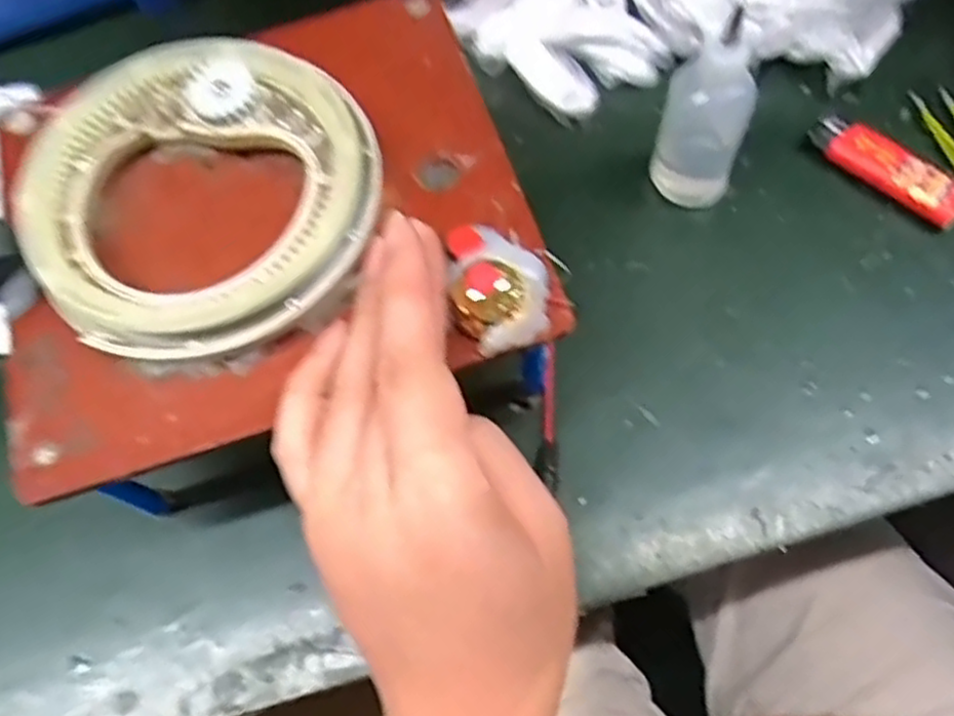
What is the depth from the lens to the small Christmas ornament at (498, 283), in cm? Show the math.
Edges: (485, 225), (486, 358)
Actual span parallel to the image plane ≈ 4.6 cm
Span in the image = √((486 − 485)² + (358 − 225)²) = 133 px
Focal length ≈ 730 px
Distance from the camera = focal length × actual span ÷ span in the image = 730 × 4.6 ÷ 133 = 25.2 cm
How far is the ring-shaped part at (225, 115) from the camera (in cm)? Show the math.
Edges: (11, 199), (382, 199)
Actual span parallel to the image plane ≈ 13.7 cm
Span in the image = 382 − 11 = 371 px
Distance from the camera = focal length × actual span ÷ span in the image = 730 × 13.7 ÷ 371 = 27.0 cm
